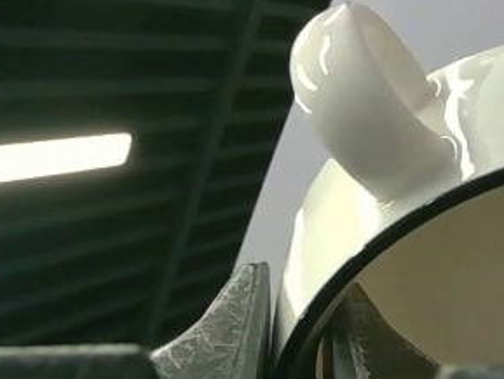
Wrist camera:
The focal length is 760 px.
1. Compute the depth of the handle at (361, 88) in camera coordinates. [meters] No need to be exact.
0.10 meters
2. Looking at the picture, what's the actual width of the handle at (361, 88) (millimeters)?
29 millimeters
